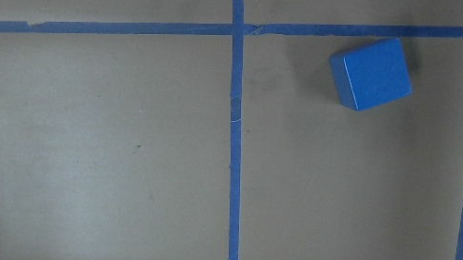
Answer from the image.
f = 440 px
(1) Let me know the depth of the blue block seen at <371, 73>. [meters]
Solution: About 0.365 m.
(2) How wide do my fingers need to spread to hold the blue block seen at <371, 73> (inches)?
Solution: About 2.4 in.
